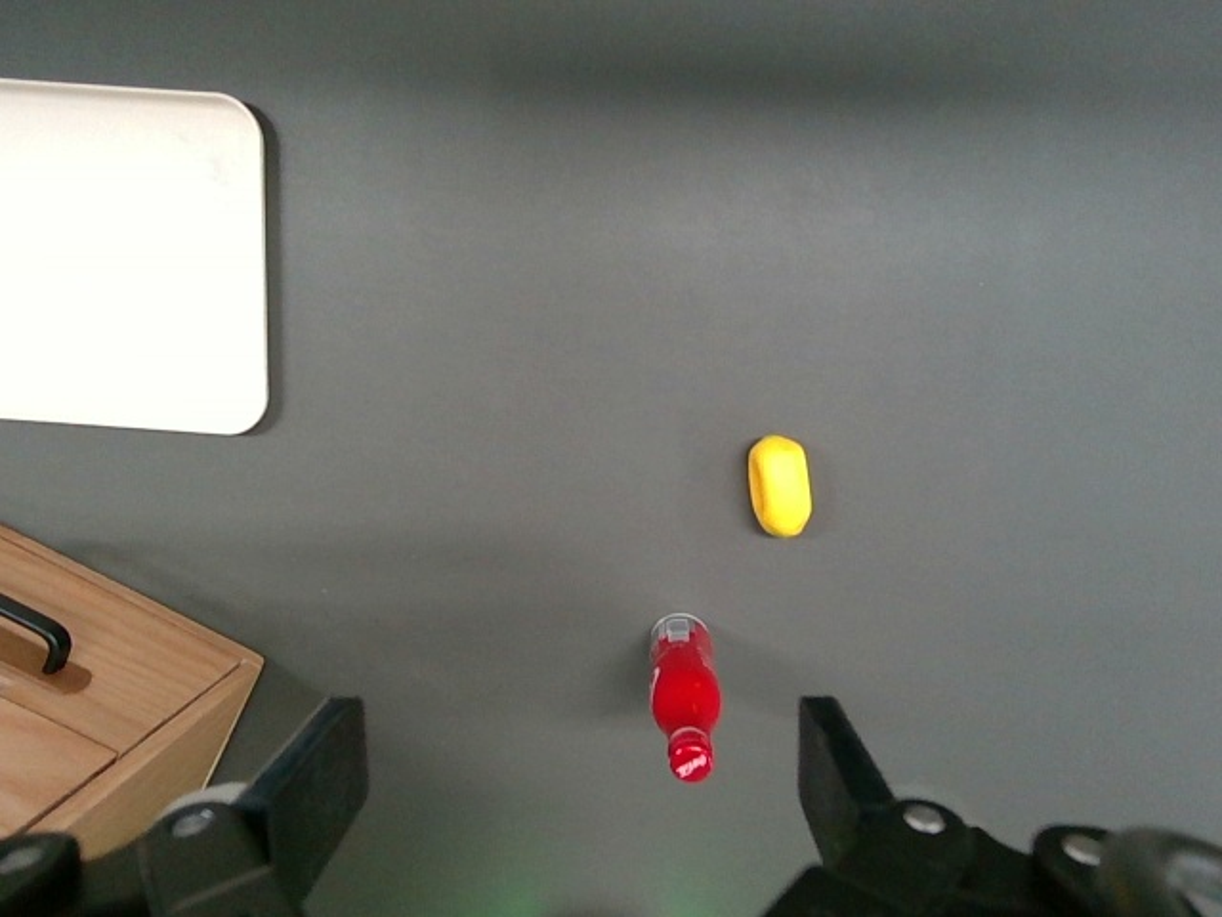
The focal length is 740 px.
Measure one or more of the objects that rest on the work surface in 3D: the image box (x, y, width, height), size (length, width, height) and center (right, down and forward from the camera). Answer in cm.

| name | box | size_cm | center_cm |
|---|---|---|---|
| red bottle | [651, 615, 71, 168] | [4.8, 3.7, 19.0] | [5.4, 16.6, 55.1] |
| yellow block | [748, 436, 65, 101] | [7.7, 4.3, 4.7] | [13.5, 1.9, 59.4] |

